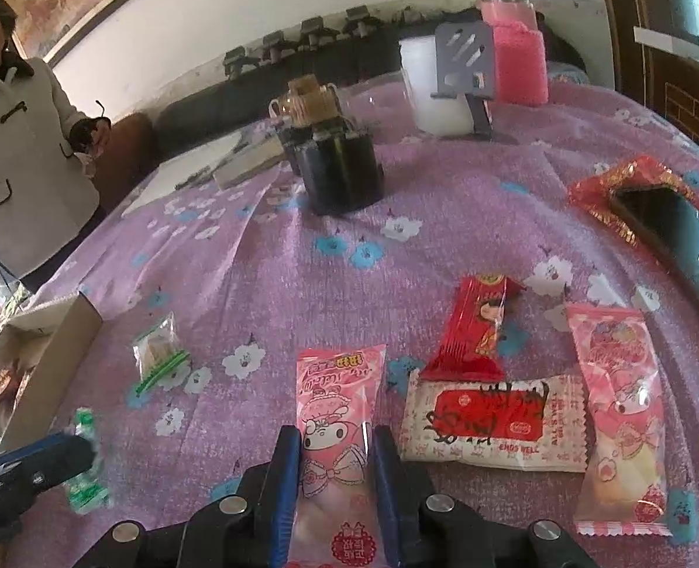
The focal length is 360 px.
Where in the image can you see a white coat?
[2,151]

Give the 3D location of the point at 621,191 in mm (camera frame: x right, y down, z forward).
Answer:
(190, -74, 195)

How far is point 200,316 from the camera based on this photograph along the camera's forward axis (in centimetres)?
22.2

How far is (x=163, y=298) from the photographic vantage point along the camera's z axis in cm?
25.6

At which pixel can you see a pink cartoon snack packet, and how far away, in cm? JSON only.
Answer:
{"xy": [338, 409], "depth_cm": 11.8}

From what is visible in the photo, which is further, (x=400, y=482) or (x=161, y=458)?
(x=161, y=458)

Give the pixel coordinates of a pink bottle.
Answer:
[513,40]

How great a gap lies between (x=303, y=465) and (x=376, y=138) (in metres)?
0.344

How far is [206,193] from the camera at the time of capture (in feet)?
1.384

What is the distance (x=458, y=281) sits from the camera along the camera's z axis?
0.183 metres

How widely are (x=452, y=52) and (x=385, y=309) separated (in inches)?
10.05

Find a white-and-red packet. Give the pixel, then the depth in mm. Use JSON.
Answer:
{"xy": [496, 426], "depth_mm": 113}

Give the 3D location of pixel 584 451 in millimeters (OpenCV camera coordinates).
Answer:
(86, 56, 99)

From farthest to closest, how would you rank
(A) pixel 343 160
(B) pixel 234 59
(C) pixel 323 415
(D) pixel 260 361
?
1. (B) pixel 234 59
2. (A) pixel 343 160
3. (D) pixel 260 361
4. (C) pixel 323 415

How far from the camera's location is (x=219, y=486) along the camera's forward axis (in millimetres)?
131

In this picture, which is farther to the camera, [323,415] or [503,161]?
[503,161]

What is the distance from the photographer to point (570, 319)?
0.126 m

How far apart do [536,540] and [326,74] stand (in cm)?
143.6

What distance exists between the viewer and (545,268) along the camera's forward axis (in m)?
0.168

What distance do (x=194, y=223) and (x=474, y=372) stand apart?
0.318m

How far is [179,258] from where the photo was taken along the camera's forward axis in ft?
0.959

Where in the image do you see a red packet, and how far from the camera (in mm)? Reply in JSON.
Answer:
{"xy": [475, 330], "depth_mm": 145}
